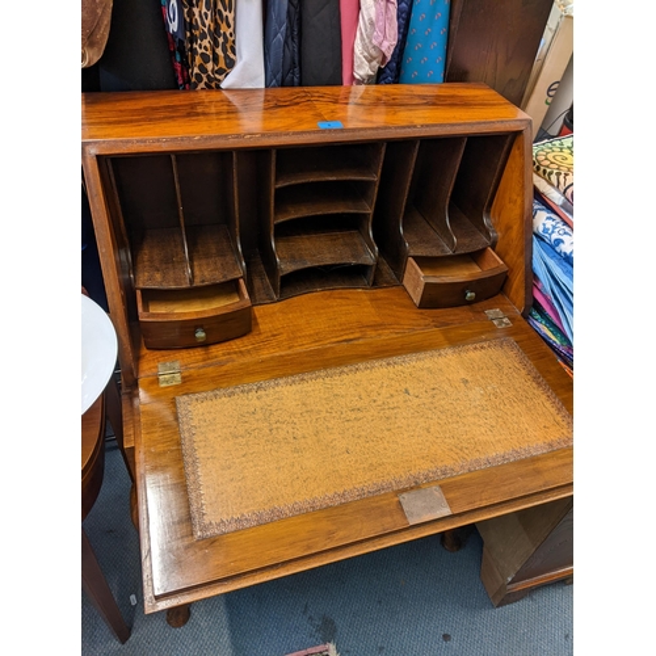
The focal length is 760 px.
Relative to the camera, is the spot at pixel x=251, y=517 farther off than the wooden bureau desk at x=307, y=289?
No
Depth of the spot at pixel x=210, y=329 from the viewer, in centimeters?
107.5
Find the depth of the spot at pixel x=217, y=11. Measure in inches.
43.0
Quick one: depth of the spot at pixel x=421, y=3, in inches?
46.9
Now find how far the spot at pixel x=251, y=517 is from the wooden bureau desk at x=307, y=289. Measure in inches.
15.6
